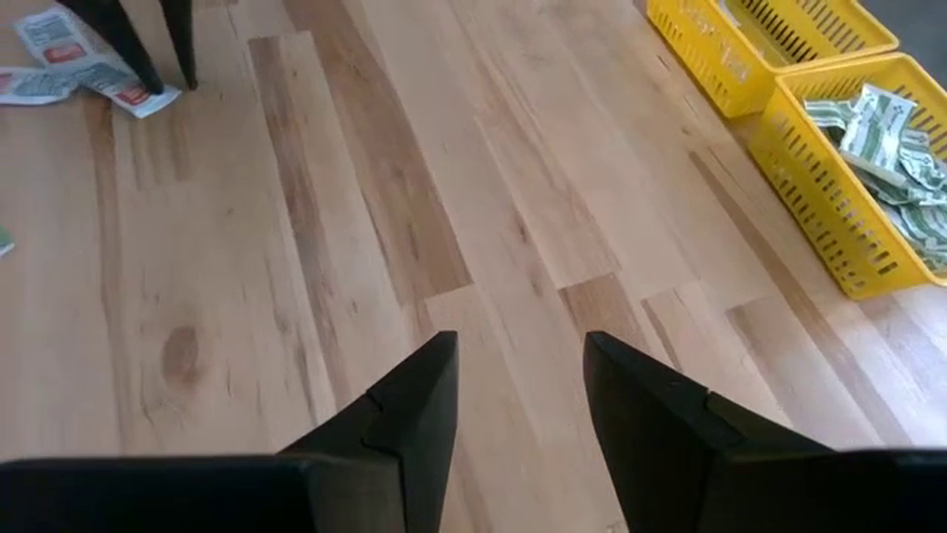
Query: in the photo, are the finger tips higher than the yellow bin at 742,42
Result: No
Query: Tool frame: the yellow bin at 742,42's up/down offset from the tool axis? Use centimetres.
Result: 8.5 centimetres up
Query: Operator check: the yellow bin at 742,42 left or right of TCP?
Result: Right
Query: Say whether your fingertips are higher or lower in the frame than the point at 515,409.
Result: Higher
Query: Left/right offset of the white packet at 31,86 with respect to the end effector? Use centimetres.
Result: 29.6 centimetres to the left
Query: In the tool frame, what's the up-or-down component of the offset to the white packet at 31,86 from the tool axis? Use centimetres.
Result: 5.8 centimetres up
